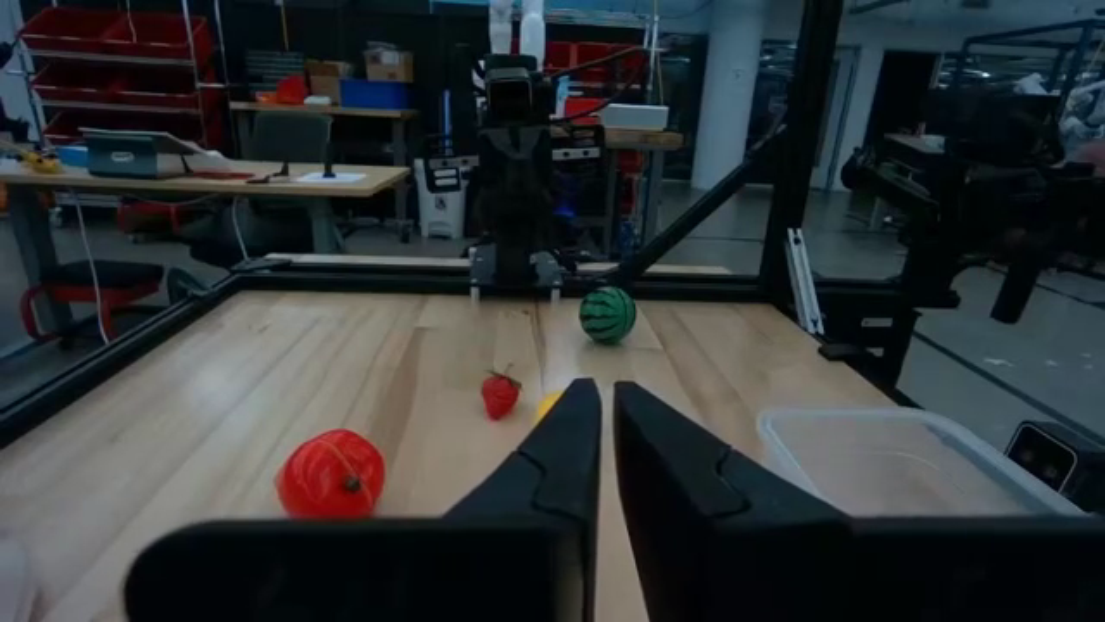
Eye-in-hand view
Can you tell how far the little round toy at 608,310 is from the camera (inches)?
23.9 inches.

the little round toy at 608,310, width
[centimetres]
6.0 centimetres.

